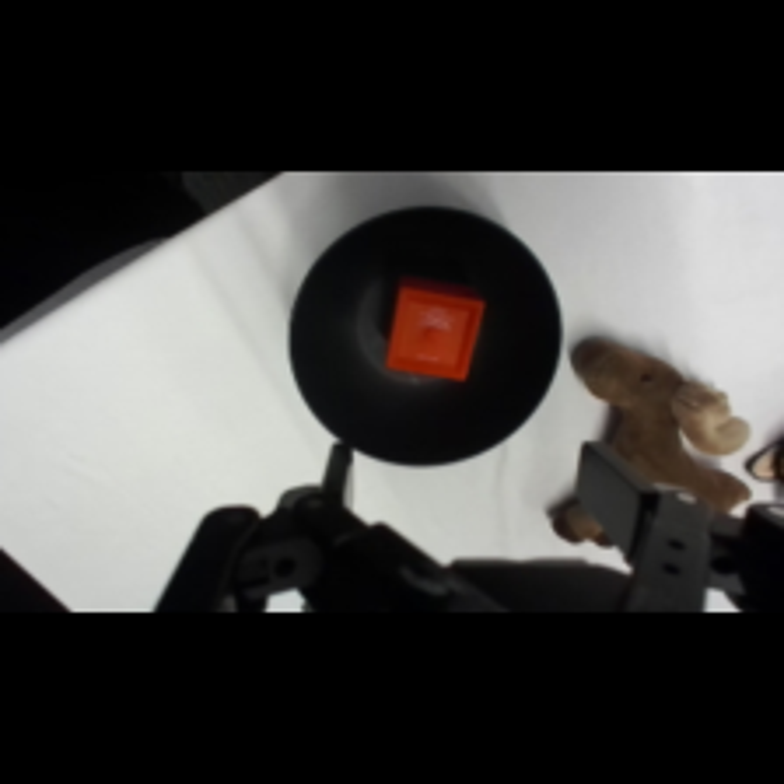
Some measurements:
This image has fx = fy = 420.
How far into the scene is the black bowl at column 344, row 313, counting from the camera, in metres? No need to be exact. 0.32 m
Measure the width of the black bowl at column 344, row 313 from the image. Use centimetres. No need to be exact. 17 cm
